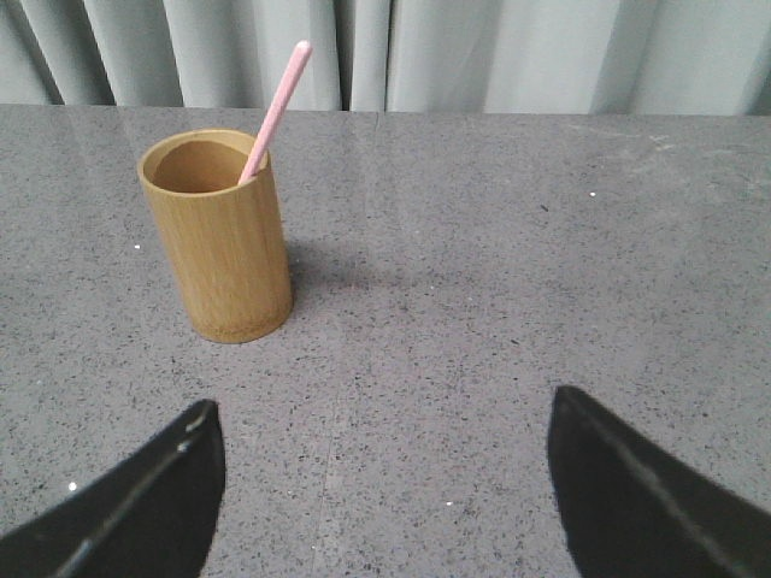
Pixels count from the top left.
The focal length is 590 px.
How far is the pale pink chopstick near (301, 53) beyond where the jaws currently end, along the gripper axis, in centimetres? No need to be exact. 21 cm
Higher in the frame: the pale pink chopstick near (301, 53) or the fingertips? the pale pink chopstick near (301, 53)
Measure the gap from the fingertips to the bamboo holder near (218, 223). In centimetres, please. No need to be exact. 26 cm
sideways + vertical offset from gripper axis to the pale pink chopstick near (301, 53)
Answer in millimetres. 43 mm to the left and 70 mm up
